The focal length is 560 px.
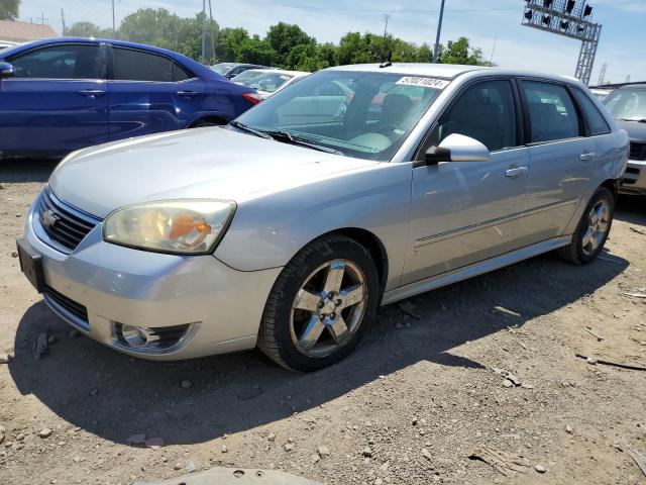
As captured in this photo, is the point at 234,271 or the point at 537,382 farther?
the point at 537,382

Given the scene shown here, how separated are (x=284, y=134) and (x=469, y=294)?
1.83 metres

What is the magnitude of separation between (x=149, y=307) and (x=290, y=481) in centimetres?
89

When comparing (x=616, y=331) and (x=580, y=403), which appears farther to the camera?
(x=616, y=331)

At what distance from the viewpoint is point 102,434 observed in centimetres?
236

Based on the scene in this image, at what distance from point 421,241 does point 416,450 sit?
119 centimetres

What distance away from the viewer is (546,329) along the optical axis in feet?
12.3

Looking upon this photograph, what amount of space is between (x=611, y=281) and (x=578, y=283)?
37cm

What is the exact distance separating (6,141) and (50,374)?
4358 mm

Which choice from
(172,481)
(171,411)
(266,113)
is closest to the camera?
(172,481)

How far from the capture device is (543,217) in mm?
4133

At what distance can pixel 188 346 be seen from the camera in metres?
2.45

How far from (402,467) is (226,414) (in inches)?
31.9

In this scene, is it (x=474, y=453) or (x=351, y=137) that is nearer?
(x=474, y=453)

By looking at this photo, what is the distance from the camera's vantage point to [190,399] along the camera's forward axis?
2635mm

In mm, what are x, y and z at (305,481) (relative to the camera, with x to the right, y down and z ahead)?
(-68, 924, 2182)

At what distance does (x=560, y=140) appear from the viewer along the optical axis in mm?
4234

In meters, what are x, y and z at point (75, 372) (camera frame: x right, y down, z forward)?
(-1.22, 0.64, 2.76)

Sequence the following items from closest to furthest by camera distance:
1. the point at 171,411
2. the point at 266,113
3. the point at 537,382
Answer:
1. the point at 171,411
2. the point at 537,382
3. the point at 266,113

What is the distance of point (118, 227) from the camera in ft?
7.95

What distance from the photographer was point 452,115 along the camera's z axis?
3398 mm

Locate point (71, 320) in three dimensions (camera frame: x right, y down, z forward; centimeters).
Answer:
(-115, 36, 257)

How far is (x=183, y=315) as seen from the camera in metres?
2.37
